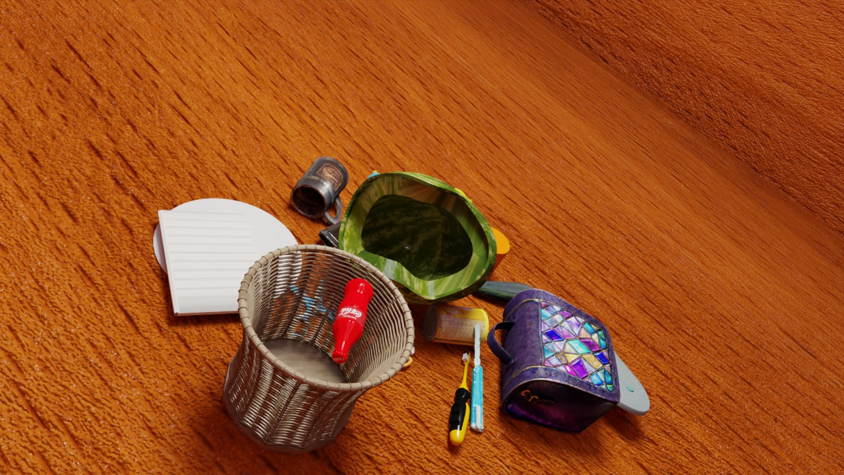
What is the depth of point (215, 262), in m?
0.953
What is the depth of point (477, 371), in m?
0.991
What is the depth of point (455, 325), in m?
1.029
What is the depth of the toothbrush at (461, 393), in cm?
98.4
